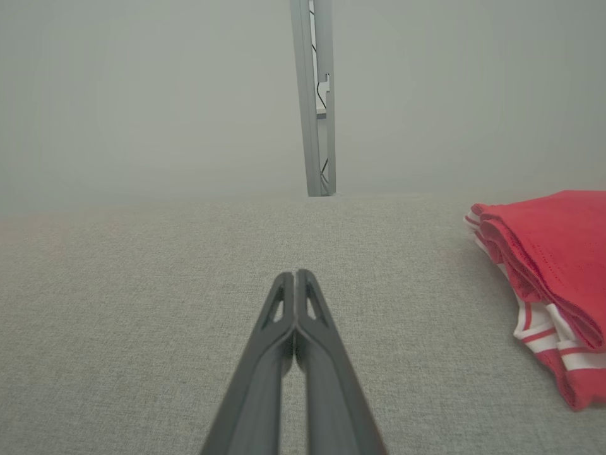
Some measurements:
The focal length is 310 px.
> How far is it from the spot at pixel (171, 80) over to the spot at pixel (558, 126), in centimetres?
83.6 cm
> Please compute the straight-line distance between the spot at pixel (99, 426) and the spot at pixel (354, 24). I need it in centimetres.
71.8 cm
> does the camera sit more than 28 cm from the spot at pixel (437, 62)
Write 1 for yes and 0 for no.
1
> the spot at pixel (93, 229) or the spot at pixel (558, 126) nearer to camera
The spot at pixel (93, 229)
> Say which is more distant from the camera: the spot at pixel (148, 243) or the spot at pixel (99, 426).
The spot at pixel (148, 243)
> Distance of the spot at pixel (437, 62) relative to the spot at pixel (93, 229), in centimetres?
69.3 cm
